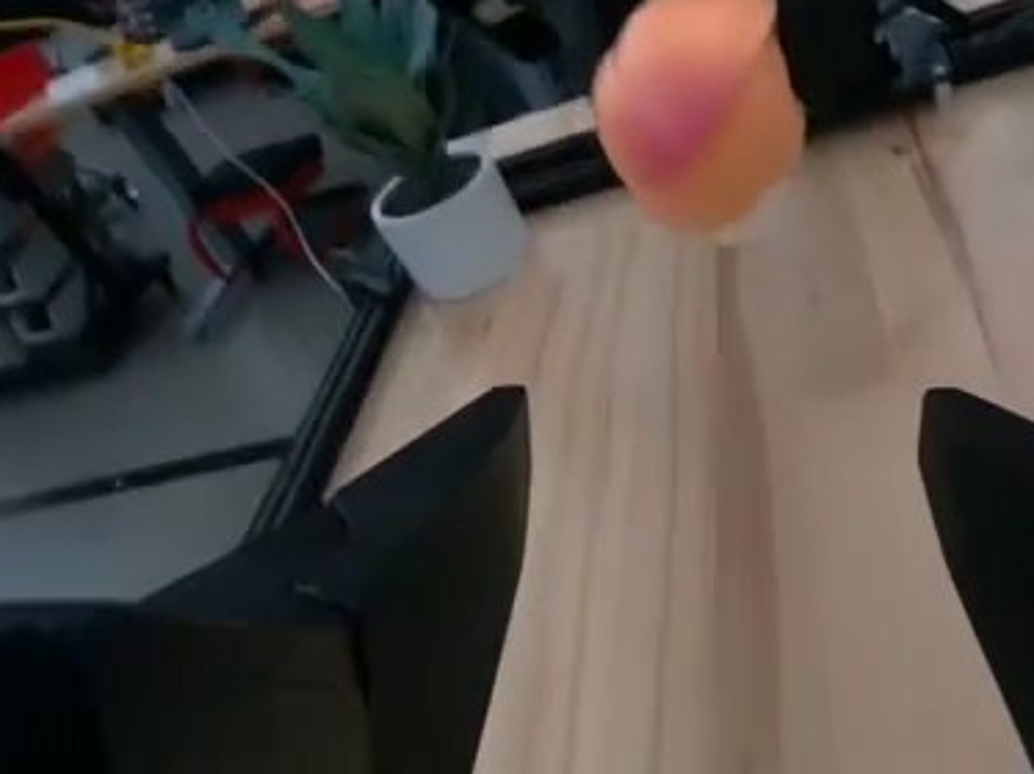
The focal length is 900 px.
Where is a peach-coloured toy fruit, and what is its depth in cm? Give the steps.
Location: (692, 95)
Opposite edges: (597, 133), (790, 83)
Size in the image = sqrt((790 - 597)^2 + (133 - 83)^2) = 199 px
True size: about 4.4 cm
Depth = focal length * true size / size in the image = 900 * 4.4 / 199 = 19.9 cm
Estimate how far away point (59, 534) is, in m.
2.172
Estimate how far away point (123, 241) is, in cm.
307.8
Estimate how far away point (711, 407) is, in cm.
47.5
